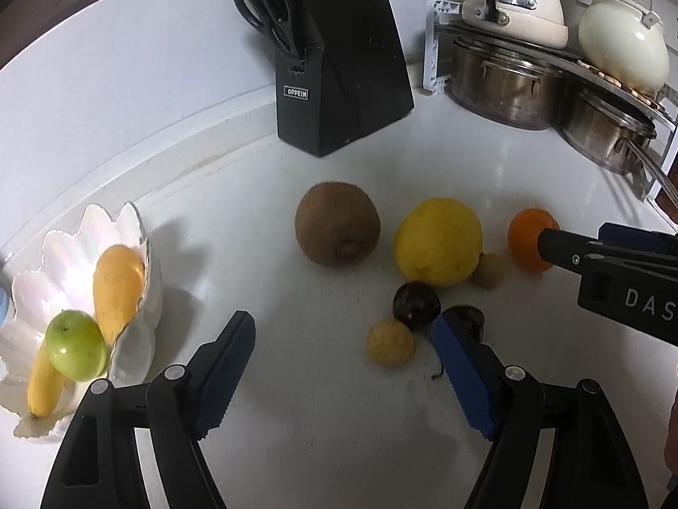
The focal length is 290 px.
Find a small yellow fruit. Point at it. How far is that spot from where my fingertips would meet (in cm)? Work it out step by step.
Where the fingertips would meet: pixel (343, 314), depth ≈ 13.1 cm
Small yellow fruit: pixel (389, 342), depth ≈ 14.1 cm
Forward = object depth - fingertip depth = 14.1 - 13.1 = 1.0 cm
Right of the fingertips ≈ 2.4 cm
Down from the fingertips ≈ 1.8 cm
Straight-line distance = sqrt(forward^2 + right^2 + down^2) = sqrt(1.0^2 + 2.4^2 + 1.8^2) = 3.2 cm
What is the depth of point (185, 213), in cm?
25.9
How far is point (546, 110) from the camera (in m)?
0.318
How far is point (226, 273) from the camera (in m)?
0.206
